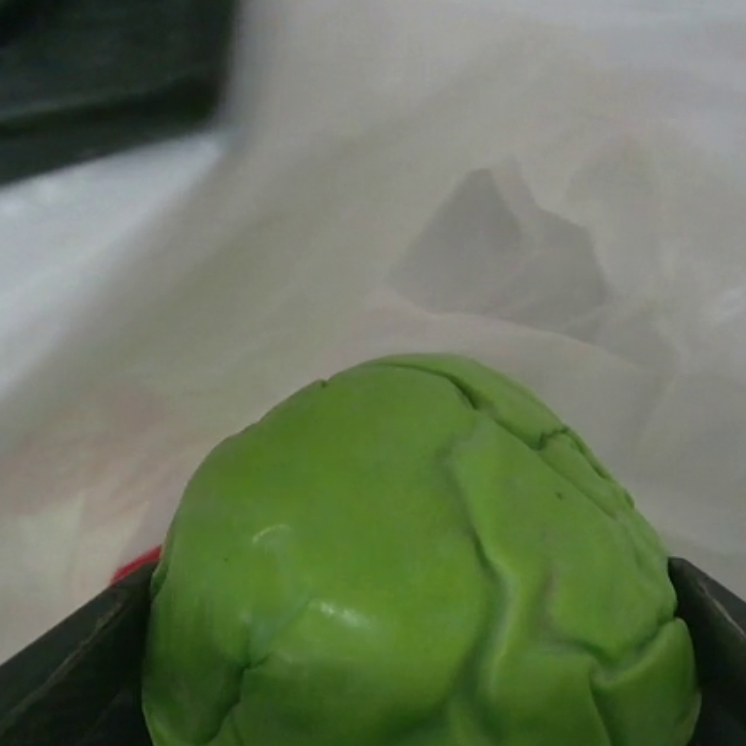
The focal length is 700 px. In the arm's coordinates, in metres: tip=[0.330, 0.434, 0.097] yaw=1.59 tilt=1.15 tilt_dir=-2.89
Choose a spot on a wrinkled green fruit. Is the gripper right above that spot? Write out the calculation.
Wrinkled green fruit: at (406, 580)
Going straight down, the gripper lands at: (414, 599)
Offset right in the image: about 0.011 m
Offset up in the image: about -0.006 m (as if seen from straight overhead; perspective puts the point's pixel above the landing spot)
Image right, in the arm's axes = (cos(yaw), sin(yaw)) = (cos(1.59), sin(1.59)) = (-0.019, 1.000)
Image up, in the arm's axes = (-sin(yaw), cos(yaw)) = (-1.000, -0.019)
Move = offset right * image right + offset up * image up = 0.011 * (-0.019, 1.000) + (-0.006) * (-1.000, -0.019) = (0.006, 0.011) m
Goal = tip + move = (0.330, 0.434) + (0.006, 0.011) = (0.336, 0.445) m
Length of the move = sqrt(0.006^2 + 0.011^2) = 0.013 m
Lined up (within 0.02 m)? 0.013 < 0.02, so yes
